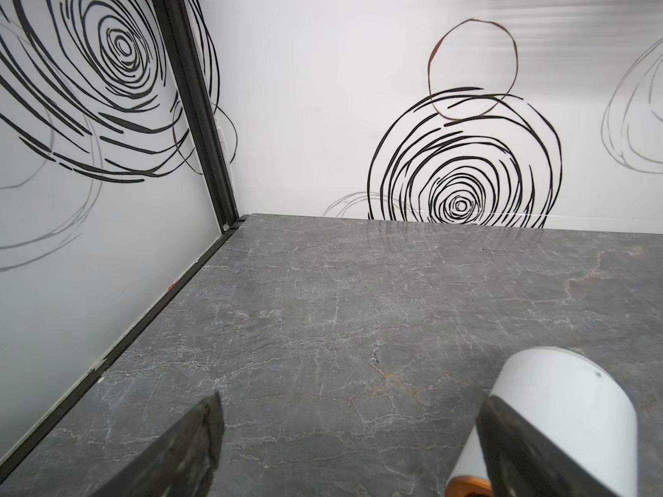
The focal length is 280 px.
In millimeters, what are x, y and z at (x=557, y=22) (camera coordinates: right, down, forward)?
(291, -272, 341)

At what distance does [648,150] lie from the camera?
1.263ft

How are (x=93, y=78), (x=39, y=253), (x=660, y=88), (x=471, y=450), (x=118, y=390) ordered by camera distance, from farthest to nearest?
1. (x=660, y=88)
2. (x=93, y=78)
3. (x=39, y=253)
4. (x=118, y=390)
5. (x=471, y=450)

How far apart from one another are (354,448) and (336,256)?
0.23 metres

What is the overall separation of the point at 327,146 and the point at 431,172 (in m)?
0.18

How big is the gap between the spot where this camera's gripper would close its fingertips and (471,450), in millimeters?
105

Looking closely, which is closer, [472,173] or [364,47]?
[364,47]

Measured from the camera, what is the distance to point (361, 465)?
0.628 ft

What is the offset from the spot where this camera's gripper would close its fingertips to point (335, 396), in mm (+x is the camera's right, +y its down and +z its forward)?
(-2, 65, 138)

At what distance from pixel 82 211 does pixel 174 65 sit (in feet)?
0.80

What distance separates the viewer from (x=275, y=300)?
333mm

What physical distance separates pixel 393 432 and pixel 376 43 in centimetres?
44.3

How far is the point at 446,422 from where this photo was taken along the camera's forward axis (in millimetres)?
209

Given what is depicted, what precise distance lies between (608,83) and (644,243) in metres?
0.22

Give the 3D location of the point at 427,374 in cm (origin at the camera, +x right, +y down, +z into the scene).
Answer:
(8.6, 10.5, 24.2)

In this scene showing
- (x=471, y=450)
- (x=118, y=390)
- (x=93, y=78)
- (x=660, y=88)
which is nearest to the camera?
(x=471, y=450)

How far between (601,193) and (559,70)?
0.658 ft

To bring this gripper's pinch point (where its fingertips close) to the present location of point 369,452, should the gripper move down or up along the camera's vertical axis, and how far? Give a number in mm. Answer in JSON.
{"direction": "down", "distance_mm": 86}

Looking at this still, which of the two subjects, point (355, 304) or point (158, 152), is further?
point (158, 152)

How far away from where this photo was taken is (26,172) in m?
0.27

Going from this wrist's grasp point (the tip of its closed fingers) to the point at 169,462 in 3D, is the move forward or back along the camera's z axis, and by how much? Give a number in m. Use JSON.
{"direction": "back", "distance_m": 0.025}

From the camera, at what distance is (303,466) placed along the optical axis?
0.637ft

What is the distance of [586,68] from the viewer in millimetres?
357

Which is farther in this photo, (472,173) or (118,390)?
(472,173)

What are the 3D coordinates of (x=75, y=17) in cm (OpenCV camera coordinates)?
(-26.5, -22.5, 30.8)

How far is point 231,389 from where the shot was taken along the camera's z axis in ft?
0.81

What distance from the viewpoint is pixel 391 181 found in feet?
1.58
